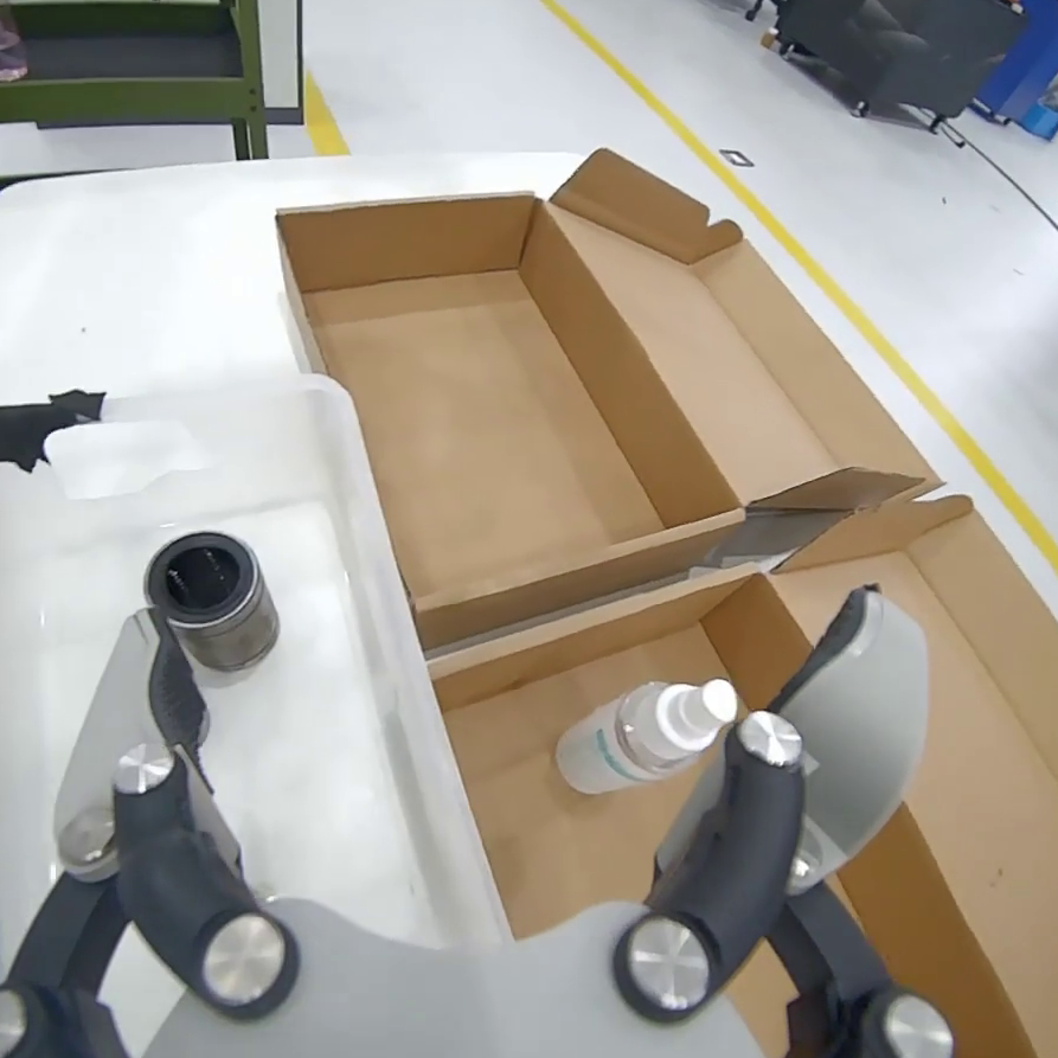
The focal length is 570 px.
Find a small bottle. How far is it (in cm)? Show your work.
Position in the image: (646, 736)
Edges: (627, 694), (670, 775)
Size in the image = √((670 - 627)² + (775 - 694)²) = 92 px
Actual size ≈ 3.7 cm
Distance from the camera = focal length × actual size / size in the image = 570 × 3.7 / 92 = 22.9 cm
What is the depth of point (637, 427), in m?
0.402
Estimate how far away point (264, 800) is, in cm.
28.9
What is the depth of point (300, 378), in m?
0.289
